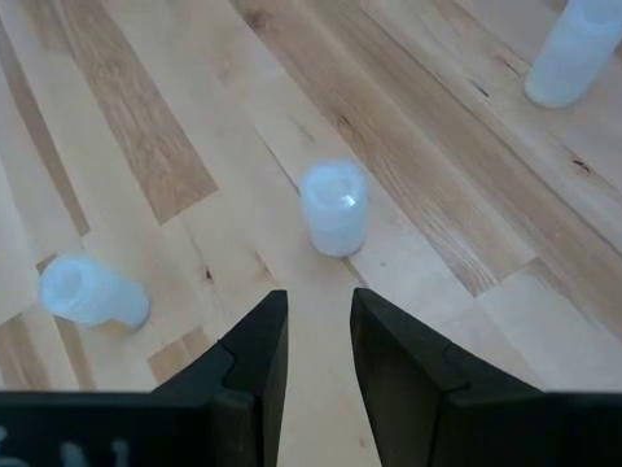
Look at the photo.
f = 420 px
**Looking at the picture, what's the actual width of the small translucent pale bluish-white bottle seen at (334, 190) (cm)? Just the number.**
3.2

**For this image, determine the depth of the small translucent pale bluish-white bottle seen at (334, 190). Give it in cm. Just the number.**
20.4

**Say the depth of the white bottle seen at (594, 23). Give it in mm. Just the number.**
213

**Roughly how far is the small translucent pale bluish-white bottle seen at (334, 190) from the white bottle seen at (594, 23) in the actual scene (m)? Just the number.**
0.160

